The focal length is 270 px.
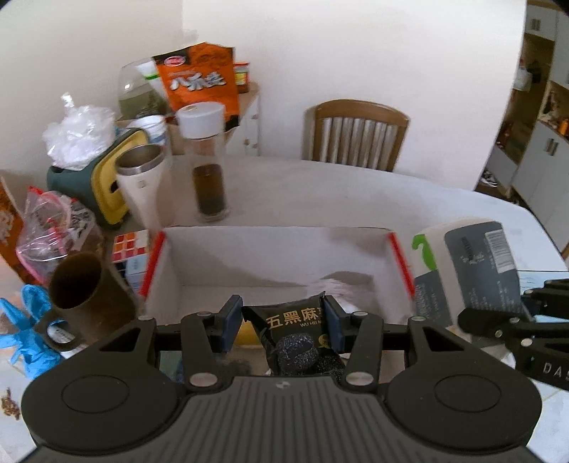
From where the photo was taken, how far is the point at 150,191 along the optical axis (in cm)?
35.2

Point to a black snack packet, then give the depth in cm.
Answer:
[295, 333], 12.7 cm

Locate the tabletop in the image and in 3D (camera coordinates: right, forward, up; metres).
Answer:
(356, 199), at (0.153, 0.534, 0.078)

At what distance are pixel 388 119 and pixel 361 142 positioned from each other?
174 mm

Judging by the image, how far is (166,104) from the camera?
63.8 centimetres

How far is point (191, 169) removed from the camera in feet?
1.293

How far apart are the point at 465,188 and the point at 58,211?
5.744ft

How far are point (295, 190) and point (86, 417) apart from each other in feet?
1.733

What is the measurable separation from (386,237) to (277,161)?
0.392 meters

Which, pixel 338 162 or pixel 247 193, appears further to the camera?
pixel 338 162

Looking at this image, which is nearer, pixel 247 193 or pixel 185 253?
pixel 185 253

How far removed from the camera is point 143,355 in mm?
65

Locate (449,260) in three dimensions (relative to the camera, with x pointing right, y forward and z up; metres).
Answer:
(0.120, 0.164, -0.017)

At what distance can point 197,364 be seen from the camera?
0.217ft

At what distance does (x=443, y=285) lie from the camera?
0.542 ft

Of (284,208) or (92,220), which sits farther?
(284,208)

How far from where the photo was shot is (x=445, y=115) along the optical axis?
102.3 cm

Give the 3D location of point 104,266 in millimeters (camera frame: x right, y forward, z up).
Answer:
(-202, 253, -33)

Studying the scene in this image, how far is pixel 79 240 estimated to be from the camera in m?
0.294
